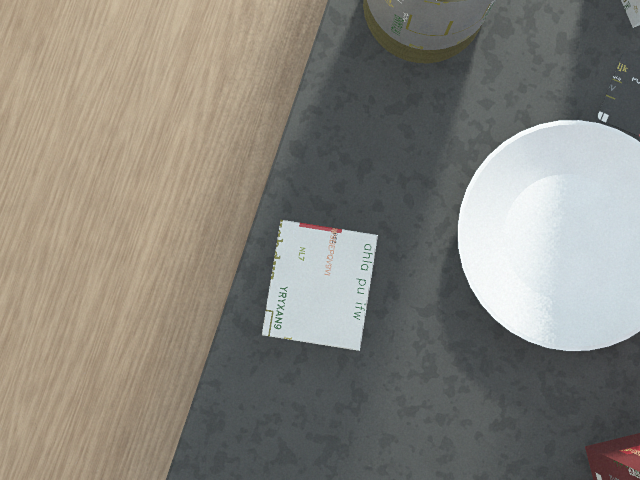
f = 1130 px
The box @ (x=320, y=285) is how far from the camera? 30.2 inches
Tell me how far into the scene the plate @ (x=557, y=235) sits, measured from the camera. 31.3 inches
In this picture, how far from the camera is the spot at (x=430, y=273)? 31.4 inches
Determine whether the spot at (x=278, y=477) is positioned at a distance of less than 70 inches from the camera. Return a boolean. true
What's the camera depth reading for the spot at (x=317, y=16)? 64.9 inches
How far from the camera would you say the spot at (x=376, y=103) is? 31.7 inches
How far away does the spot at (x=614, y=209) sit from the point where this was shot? 31.4 inches
